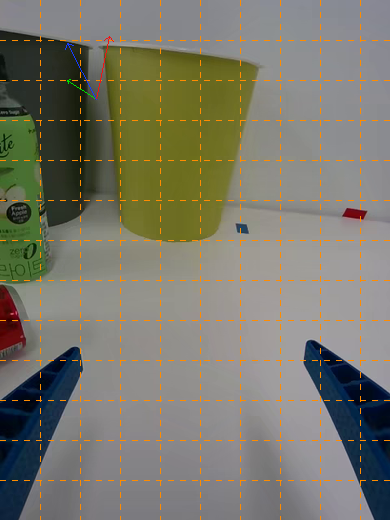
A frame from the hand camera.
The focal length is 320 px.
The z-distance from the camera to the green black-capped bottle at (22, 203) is 29.5 centimetres.
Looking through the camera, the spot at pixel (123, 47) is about 33.5 centimetres away.
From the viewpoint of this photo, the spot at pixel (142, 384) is 24.0 centimetres away.
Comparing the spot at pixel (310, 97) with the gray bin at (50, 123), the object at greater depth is the spot at pixel (310, 97).
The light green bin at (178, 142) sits 37.5 centimetres from the camera.
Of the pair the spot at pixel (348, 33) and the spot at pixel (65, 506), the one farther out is the spot at pixel (348, 33).
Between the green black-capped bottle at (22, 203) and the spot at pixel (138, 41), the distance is 33.4 centimetres.
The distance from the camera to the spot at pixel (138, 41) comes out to 46.9 centimetres.
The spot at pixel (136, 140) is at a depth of 38.4 centimetres.
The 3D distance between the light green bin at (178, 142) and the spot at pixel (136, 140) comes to 5.2 centimetres.
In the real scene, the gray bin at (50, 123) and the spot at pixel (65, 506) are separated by 37.9 centimetres, point to point.
